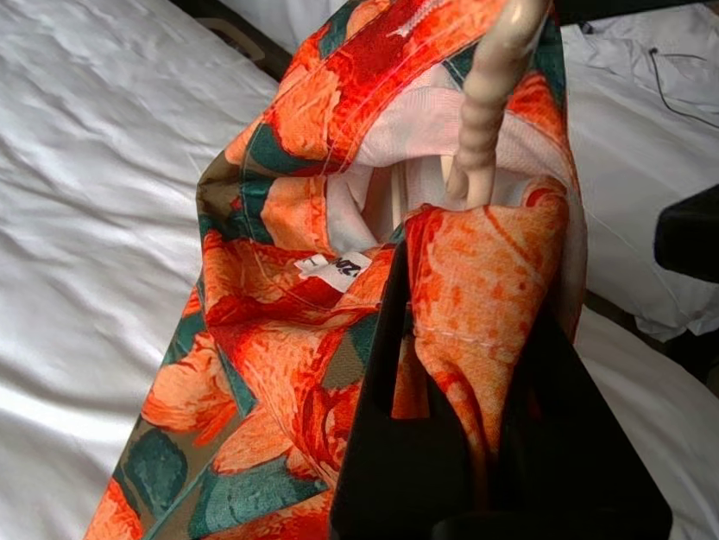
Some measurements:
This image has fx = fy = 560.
Q: Between the spot at pixel 610,185 and the spot at pixel 688,506, which is at greater depth?
A: The spot at pixel 610,185 is deeper.
Q: How far from the camera would you say the spot at pixel 88,381 is? Answer in millimetres.
A: It's 364 mm away.
Q: The spot at pixel 35,301 or the spot at pixel 613,100: which one is nearer the camera?
A: The spot at pixel 35,301 is the nearer one.
Q: How far is the spot at pixel 74,488 from where the picture was taken? Answer in millimetres.
A: Close to 315 mm.
Q: I'd like the distance from the camera to the spot at pixel 65,514. Answer in millimetres.
A: I'd estimate 305 mm.
Q: How far apart, point to point, are the spot at pixel 88,381 and the spot at pixel 65,514? Answer in millimetres.
A: ~85 mm
Q: Length of the straight line joining the spot at pixel 688,506 and the spot at pixel 613,100? Answer in millimetres.
A: 811 mm
Q: how far is it the spot at pixel 74,488 to the spot at pixel 610,185
Answer in millimetres.
A: 931 mm or so.
